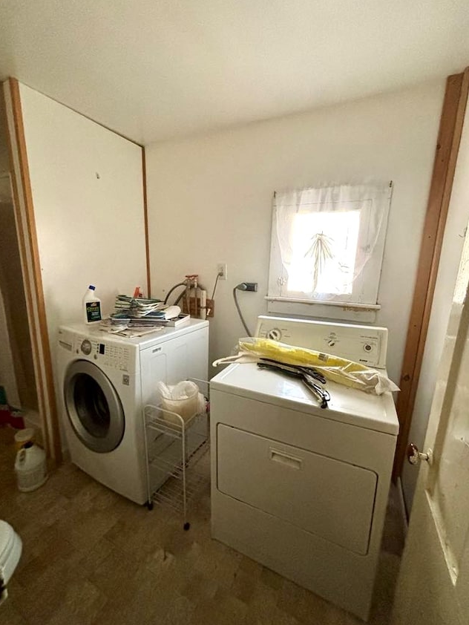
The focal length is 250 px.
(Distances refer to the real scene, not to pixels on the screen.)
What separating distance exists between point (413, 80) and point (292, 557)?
7.75ft

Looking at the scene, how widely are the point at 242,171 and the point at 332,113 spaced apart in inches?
24.9

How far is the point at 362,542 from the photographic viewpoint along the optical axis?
924 millimetres

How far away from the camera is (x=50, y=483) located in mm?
1564

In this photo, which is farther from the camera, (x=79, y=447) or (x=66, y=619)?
(x=79, y=447)

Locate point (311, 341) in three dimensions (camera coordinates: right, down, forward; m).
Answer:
(0.43, 0.16, 1.41)

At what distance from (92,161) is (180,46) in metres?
0.98

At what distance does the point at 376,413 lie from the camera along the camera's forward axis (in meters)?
0.88

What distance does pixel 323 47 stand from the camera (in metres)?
1.11

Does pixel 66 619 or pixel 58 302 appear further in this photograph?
pixel 58 302

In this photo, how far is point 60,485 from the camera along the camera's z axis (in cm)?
156

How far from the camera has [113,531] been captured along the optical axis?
130 centimetres

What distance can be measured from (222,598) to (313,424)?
0.87 metres

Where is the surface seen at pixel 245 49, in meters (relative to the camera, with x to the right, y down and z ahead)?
(0.05, -1.19, 1.13)

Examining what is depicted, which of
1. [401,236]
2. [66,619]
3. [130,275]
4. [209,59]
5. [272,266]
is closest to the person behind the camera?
[66,619]

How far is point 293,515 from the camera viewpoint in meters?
1.03

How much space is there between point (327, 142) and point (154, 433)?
6.66 ft

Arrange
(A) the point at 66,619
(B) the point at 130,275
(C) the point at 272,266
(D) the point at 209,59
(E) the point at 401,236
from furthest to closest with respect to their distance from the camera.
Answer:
1. (B) the point at 130,275
2. (C) the point at 272,266
3. (E) the point at 401,236
4. (D) the point at 209,59
5. (A) the point at 66,619

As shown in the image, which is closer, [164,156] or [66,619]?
[66,619]

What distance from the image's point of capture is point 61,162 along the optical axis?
157 cm

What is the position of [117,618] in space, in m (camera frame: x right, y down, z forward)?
(-0.46, 1.21, 0.98)

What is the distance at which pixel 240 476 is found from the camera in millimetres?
1104

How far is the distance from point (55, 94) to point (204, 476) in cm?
251
